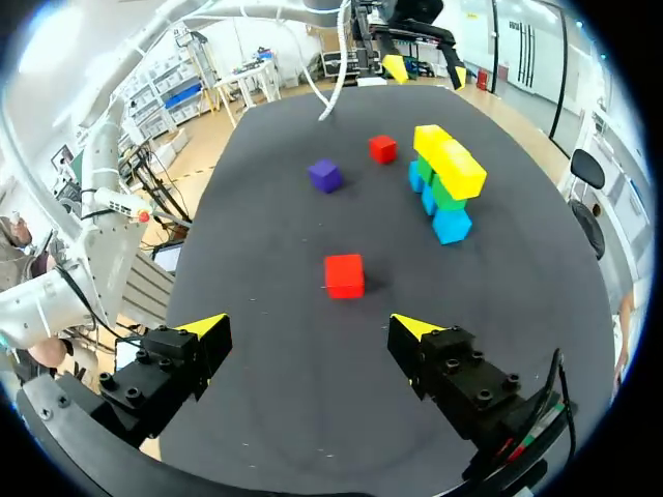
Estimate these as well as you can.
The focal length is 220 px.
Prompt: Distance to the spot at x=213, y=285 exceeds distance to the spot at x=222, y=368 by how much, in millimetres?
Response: Just about 59 millimetres.

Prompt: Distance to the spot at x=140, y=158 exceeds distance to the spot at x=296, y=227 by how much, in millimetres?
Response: Just about 664 millimetres.

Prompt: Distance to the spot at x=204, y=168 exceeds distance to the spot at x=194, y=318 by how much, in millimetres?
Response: Just about 1742 millimetres.

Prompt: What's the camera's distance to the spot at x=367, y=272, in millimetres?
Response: Somewhere near 212 millimetres.

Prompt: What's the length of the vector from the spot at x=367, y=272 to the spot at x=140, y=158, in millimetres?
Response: It comes to 1430 millimetres.

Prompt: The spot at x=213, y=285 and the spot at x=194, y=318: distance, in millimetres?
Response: Around 48 millimetres, point to point.

